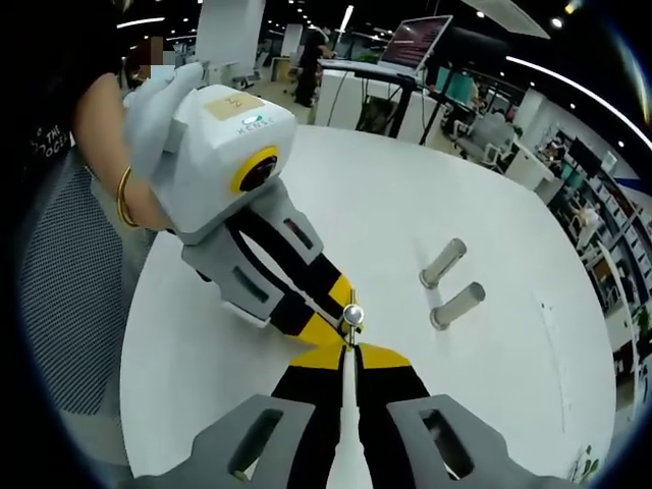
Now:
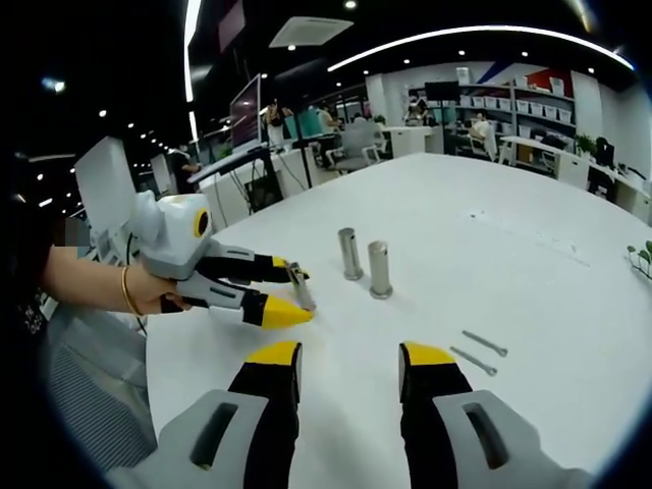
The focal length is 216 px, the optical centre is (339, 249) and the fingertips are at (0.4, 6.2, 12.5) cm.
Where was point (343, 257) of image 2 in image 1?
[436, 261]
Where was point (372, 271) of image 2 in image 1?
[452, 302]
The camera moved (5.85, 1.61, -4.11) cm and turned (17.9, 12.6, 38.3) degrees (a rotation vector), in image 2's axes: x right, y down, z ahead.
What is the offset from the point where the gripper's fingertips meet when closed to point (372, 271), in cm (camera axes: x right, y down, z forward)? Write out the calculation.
In image 1: (452, 302)
Lens distortion: too large to triangulate
Estimated depth: about 22.2 cm
Right of the camera = (x - centre x) * depth / focal length = (372 - 339) * 22.2 / 216 = 3.4 cm
Down from the camera = (y - centre y) * depth / focal length = (271 - 249) * 22.2 / 216 = 2.3 cm
Offset = (right, down, depth) - fingertips = (3.4, 2.3, 22.2) - (0.4, 6.2, 12.5) = (3.0, -3.9, 9.7) cm
Between the fingers? no
